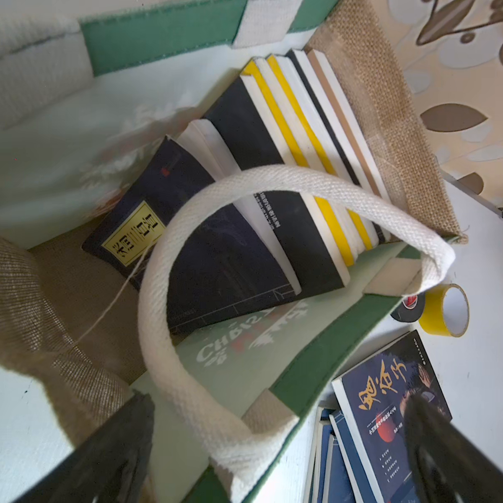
If you stood in front of the camera looking at it, would the dark blue book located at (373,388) be on your right? -> No.
Would the dark blue book sit on the right once the photo is rotated through 180 degrees? -> No.
